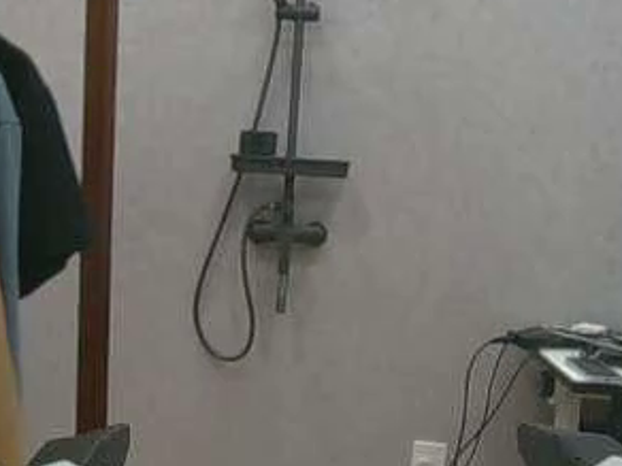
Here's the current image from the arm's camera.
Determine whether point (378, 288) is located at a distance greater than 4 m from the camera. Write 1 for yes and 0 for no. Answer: 0
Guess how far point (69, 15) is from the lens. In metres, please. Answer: 1.84 m.
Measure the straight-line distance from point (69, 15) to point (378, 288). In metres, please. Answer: 1.05 m.
